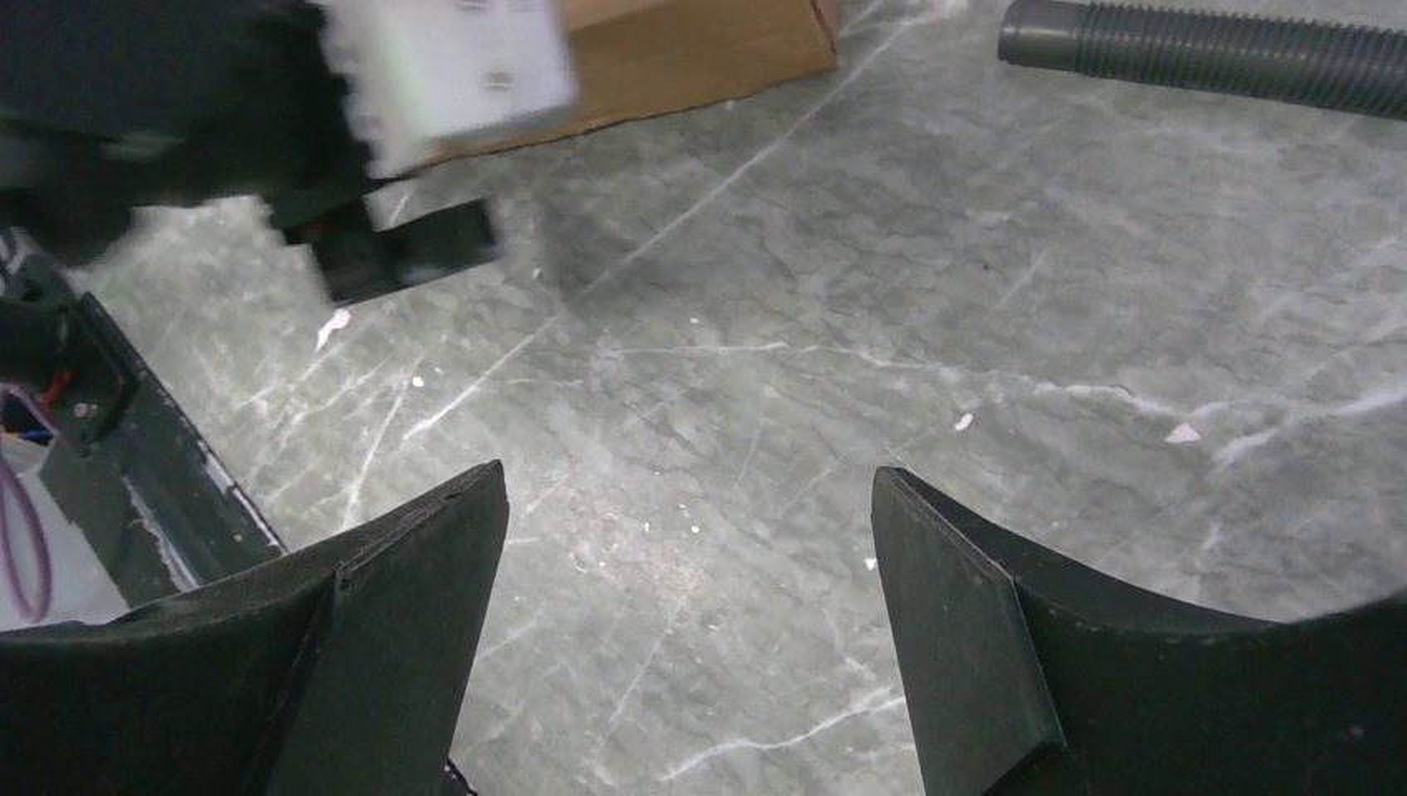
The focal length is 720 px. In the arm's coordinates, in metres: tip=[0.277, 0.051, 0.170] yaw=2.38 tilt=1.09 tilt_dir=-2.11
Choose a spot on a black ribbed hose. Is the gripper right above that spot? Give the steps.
Black ribbed hose: at (1321, 65)
Going straight down, the gripper lands at: (860, 504)
Error right in the image: about 0.165 m
Error up in the image: about 0.143 m
Image right, in the arm's axes = (cos(yaw), sin(yaw)) = (cos(2.38), sin(2.38)) = (-0.724, 0.690)
Image up, in the arm's axes = (-sin(yaw), cos(yaw)) = (-0.690, -0.724)
Move = error right * image right + error up * image up = 0.165 * (-0.724, 0.690) + 0.143 * (-0.690, -0.724) = (-0.218, 0.010) m
Goal = tip + move = (0.277, 0.051) + (-0.218, 0.010) = (0.059, 0.061) m
Length of the move = sqrt((-0.218)^2 + 0.010^2) = 0.218 m
Lined up (within 0.02 m)? 0.218 >= 0.02, so no
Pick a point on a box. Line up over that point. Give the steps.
Box: at (671, 53)
Going straight down, the gripper lands at: (860, 504)
Error right in the image: about -0.070 m
Error up in the image: about 0.199 m
Image right, in the arm's axes = (cos(yaw), sin(yaw)) = (cos(2.38), sin(2.38)) = (-0.724, 0.690)
Image up, in the arm's axes = (-sin(yaw), cos(yaw)) = (-0.690, -0.724)
Move = error right * image right + error up * image up = -0.070 * (-0.724, 0.690) + 0.199 * (-0.690, -0.724) = (-0.087, -0.192) m
Goal = tip + move = (0.277, 0.051) + (-0.087, -0.192) = (0.190, -0.141) m
Length of the move = sqrt((-0.087)^2 + (-0.192)^2) = 0.211 m
Lined up before moving (within 0.02 m)? 0.211 >= 0.02, so no
